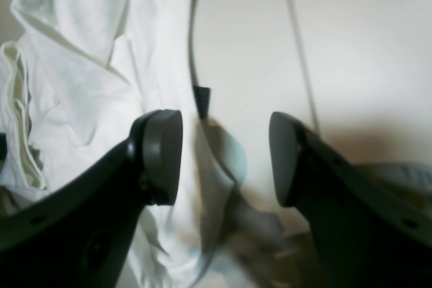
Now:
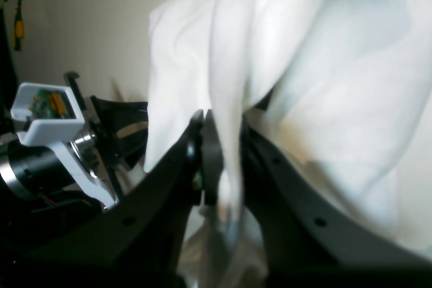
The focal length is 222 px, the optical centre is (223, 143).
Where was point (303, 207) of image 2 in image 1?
on the gripper
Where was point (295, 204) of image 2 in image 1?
on the gripper
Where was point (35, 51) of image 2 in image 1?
out of view
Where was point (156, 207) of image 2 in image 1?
on the gripper
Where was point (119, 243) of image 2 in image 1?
on the gripper
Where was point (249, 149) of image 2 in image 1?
on the gripper
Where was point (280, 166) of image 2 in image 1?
on the gripper
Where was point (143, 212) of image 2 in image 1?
on the gripper
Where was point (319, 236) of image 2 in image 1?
on the gripper
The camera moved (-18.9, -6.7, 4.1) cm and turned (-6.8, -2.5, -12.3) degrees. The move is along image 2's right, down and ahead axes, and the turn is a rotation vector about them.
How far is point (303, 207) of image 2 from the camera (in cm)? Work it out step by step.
Match in image 1: it moves with the camera, so can't triangulate
Estimated depth: about 6.2 cm
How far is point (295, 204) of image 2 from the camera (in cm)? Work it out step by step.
Match in image 1: it moves with the camera, so can't triangulate
Estimated depth: about 6.3 cm
